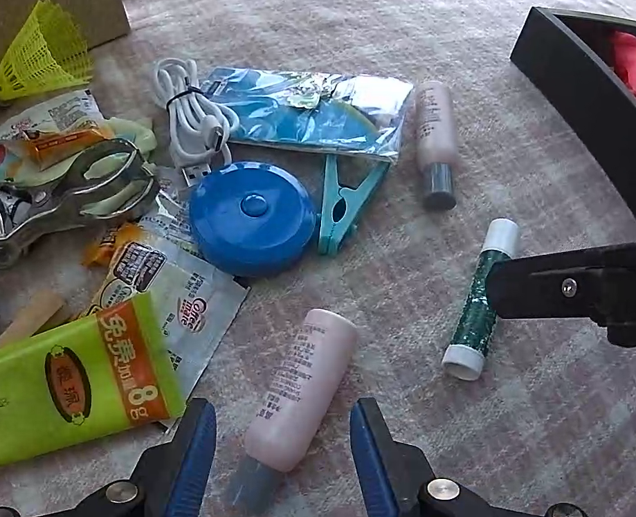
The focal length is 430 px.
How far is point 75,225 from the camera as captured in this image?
6.22 inches

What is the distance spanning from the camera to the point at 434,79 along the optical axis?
0.747 ft

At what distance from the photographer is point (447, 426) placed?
0.467ft

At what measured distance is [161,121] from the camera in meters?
0.20

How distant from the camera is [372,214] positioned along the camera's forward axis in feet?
0.59

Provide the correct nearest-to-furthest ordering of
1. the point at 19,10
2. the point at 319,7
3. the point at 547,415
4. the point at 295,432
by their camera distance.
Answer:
the point at 295,432, the point at 547,415, the point at 19,10, the point at 319,7

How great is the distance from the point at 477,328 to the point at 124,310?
126 millimetres

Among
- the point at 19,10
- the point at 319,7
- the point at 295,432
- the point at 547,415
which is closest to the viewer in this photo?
the point at 295,432

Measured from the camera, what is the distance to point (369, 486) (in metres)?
0.09

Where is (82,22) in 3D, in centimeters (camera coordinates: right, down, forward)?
(-14.3, -15.4, 20.9)

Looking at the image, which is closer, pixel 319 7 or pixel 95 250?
pixel 95 250

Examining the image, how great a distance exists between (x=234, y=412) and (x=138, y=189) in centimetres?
9.6

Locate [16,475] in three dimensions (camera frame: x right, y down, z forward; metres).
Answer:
(-0.115, 0.081, 0.117)

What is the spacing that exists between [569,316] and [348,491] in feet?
0.30

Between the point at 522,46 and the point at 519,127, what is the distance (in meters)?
0.07

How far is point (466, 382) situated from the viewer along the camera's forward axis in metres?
0.15

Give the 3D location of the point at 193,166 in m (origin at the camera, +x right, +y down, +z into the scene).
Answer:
(-0.052, -0.040, 0.173)

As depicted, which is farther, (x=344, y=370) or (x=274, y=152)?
(x=274, y=152)

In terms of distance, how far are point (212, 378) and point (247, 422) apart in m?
0.02

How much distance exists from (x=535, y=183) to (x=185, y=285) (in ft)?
0.58

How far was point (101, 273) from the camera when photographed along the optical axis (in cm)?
15.8

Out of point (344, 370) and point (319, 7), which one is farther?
point (319, 7)

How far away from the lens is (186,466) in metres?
0.08
